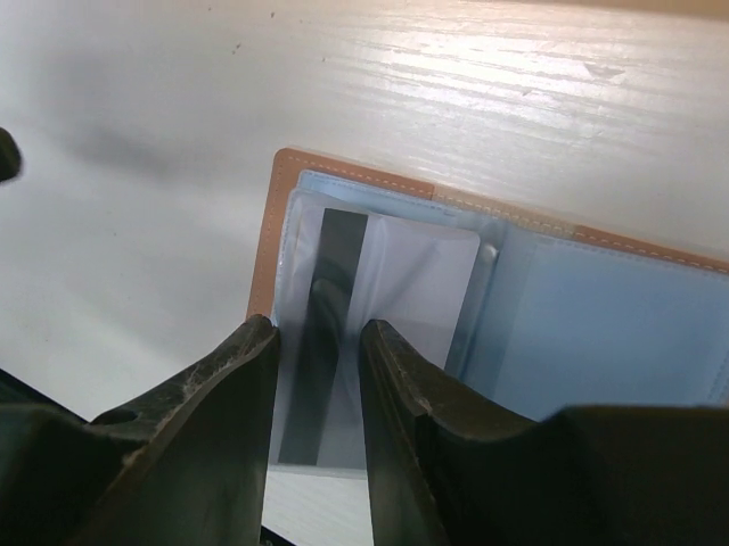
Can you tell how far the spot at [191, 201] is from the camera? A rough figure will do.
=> 20 cm
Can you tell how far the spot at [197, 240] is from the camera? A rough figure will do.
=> 20 cm
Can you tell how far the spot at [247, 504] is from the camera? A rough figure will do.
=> 9 cm
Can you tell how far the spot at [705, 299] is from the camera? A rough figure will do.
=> 14 cm
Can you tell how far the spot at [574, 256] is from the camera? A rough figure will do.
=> 15 cm
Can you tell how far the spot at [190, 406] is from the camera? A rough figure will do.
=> 8 cm
